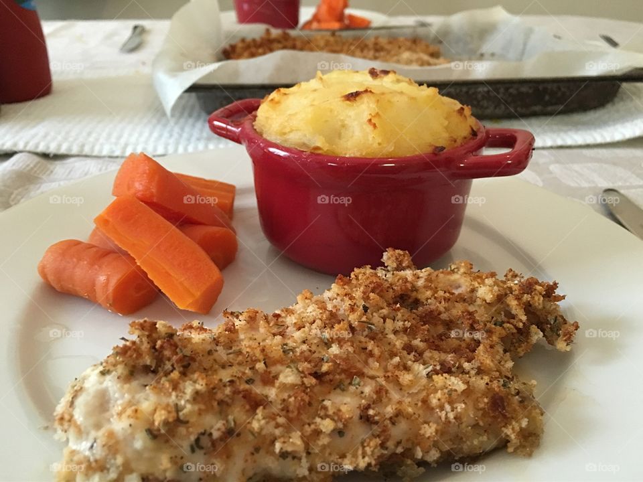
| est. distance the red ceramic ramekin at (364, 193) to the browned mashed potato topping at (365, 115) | 3.1 centimetres |
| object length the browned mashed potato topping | 8.9 centimetres |
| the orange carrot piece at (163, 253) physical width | 2.1 centimetres |
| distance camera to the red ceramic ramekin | 33.3 centimetres |
